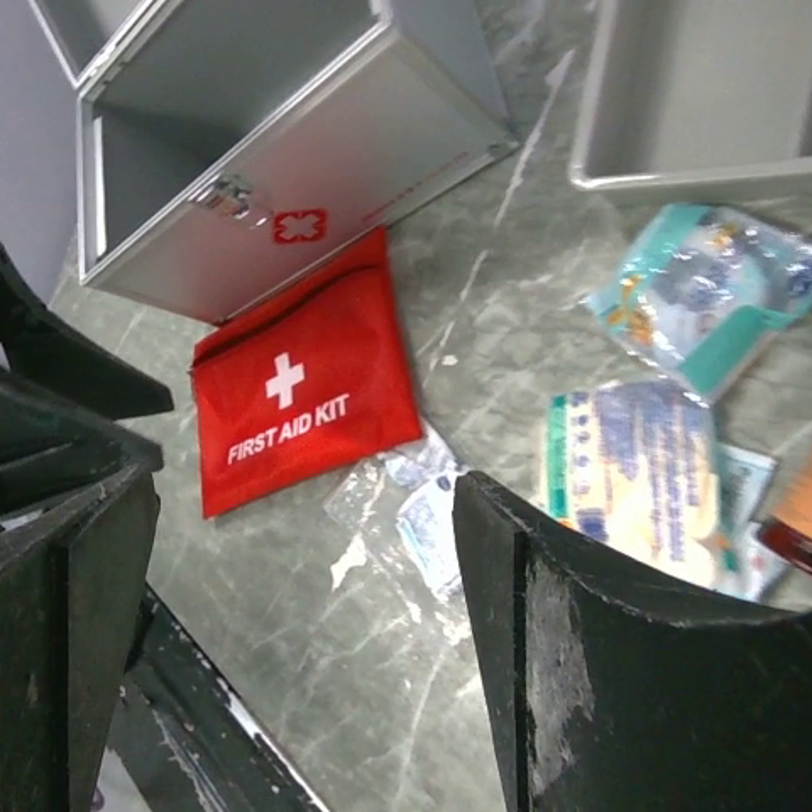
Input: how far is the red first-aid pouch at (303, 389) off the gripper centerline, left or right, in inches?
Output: 0.5 inches left
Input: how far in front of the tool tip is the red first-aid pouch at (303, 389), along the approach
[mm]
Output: ~189 millimeters
